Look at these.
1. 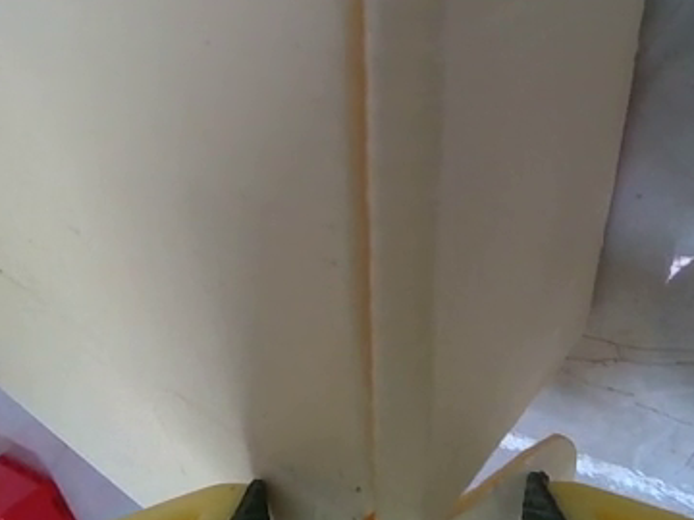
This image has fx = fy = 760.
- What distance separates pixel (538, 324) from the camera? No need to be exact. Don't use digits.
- Eighty-seven millimetres.
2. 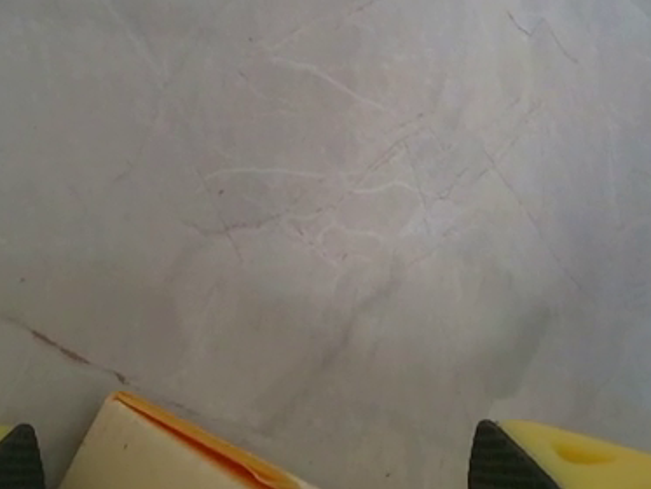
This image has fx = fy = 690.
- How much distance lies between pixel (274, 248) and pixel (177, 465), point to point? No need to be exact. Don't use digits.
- Forty-one millimetres.
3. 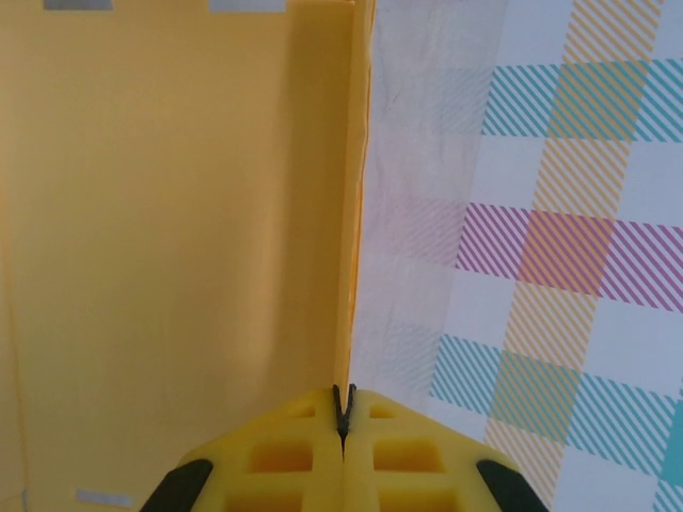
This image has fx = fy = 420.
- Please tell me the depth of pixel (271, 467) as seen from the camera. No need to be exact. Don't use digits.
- Seventy-two millimetres.
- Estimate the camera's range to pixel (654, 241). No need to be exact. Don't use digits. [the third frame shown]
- Four hundred forty-four millimetres.
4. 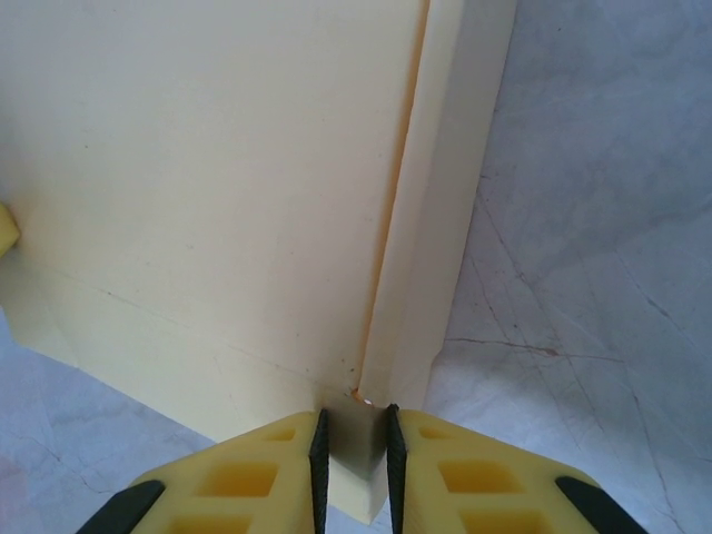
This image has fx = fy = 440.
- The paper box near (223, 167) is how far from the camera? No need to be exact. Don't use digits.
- Ninety-five millimetres.
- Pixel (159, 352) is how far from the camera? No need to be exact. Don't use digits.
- One hundred twenty-two millimetres.
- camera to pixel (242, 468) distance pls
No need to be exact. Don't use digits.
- Sixty-nine millimetres.
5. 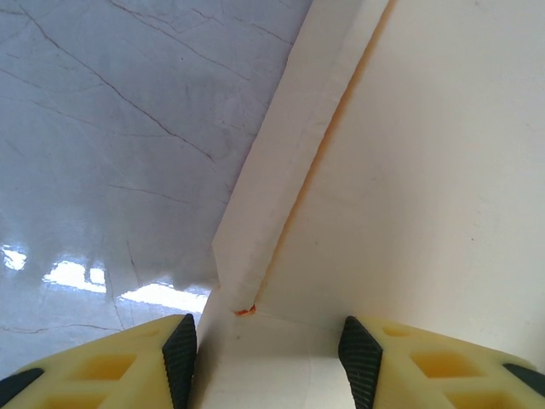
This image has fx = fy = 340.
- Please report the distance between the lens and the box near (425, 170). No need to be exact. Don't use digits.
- Eighty-nine millimetres.
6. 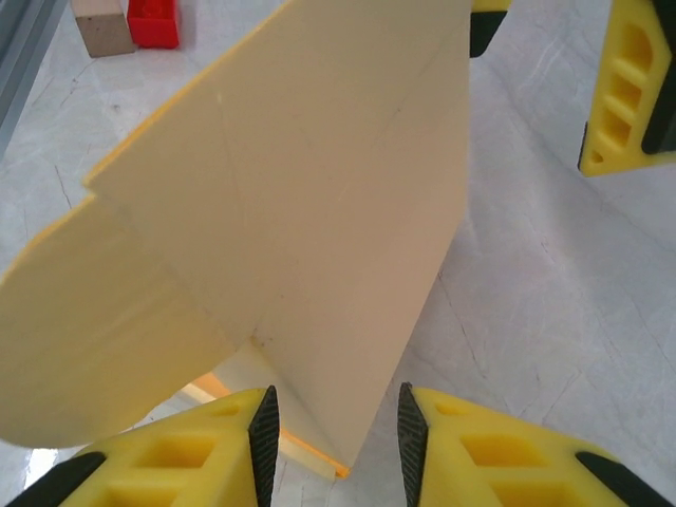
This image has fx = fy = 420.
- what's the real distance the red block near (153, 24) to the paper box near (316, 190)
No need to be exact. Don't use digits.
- Two hundred seventy-one millimetres.
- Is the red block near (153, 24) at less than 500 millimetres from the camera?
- Yep.
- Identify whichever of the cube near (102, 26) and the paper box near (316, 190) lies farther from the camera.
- The cube.
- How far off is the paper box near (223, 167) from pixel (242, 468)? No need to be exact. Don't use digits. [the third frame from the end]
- Sixty millimetres.
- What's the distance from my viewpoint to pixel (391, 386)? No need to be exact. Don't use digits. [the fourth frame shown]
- Eighty-seven millimetres.
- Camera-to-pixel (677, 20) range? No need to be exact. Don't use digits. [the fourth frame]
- Eighty-five millimetres.
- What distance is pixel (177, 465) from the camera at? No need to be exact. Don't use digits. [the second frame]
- Eighty-four millimetres.
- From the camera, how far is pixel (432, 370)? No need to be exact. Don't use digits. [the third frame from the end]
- One hundred seventeen millimetres.
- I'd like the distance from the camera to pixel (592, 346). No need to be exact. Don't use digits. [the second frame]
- One hundred ninety-six millimetres.
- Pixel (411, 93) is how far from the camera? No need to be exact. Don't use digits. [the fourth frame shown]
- Seventy-four millimetres.
